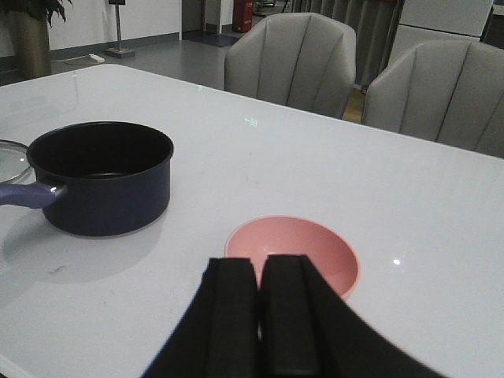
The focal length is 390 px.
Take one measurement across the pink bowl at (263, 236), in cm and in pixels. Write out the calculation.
Physical size ≈ 13.5 cm
Edges: (228, 240), (359, 265)
Size in pixels = √((359 − 228)² + (265 − 240)²) = 133 px
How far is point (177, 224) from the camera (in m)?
0.511
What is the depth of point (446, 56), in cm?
120.6
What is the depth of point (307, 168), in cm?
69.2
